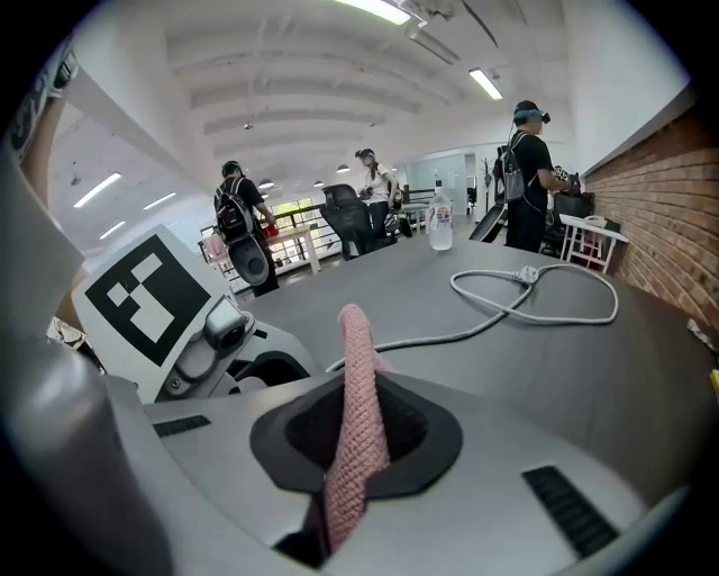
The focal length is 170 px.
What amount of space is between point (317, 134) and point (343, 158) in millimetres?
1081

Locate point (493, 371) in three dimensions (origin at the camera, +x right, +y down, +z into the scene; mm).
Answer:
(151, 99, 153)

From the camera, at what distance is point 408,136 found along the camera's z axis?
4.13m

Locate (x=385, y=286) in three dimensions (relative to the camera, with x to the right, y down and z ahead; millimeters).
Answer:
(52, 2, 372)

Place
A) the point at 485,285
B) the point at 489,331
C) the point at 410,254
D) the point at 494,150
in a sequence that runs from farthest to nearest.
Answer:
the point at 494,150
the point at 410,254
the point at 485,285
the point at 489,331

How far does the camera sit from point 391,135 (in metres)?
4.20

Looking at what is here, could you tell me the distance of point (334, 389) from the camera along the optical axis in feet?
0.25

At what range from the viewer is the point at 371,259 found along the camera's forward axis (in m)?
0.55

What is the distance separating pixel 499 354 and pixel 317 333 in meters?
0.27

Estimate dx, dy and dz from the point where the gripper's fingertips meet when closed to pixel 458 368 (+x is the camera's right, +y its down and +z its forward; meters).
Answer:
(0.119, 0.044, 0.063)

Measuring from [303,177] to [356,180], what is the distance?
5.677 feet

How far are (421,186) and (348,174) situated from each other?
2441mm

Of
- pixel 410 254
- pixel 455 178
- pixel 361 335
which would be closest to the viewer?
pixel 361 335

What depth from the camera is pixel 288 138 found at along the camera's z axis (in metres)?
3.50

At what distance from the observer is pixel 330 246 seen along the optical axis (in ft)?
11.88

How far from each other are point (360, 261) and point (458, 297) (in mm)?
333

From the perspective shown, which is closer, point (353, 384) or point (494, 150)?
point (353, 384)

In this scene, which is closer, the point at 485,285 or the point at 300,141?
the point at 485,285

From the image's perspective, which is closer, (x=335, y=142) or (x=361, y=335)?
(x=361, y=335)

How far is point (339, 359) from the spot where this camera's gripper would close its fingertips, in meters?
0.12

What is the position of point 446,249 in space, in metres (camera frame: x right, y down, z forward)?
(0.281, -0.121, 0.525)

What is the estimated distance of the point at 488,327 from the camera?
211mm

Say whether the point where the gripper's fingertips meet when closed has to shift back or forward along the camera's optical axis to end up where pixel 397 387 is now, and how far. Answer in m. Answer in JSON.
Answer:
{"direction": "back", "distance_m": 0.030}

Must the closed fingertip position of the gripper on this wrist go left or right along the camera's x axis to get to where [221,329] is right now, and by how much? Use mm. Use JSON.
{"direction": "left", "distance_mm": 78}

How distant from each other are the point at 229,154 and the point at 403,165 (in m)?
5.16

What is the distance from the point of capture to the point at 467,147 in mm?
3629

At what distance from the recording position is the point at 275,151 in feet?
11.98
